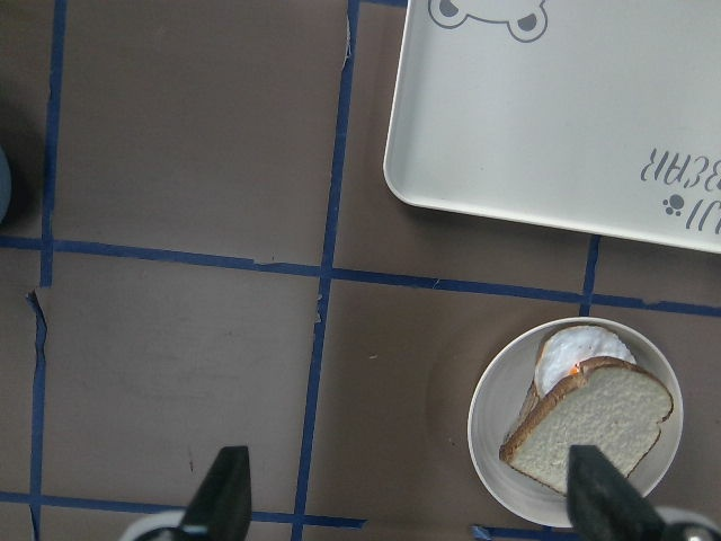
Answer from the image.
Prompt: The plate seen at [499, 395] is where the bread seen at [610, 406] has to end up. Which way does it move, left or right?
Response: Left.

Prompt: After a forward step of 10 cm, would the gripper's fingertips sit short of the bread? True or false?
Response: True.

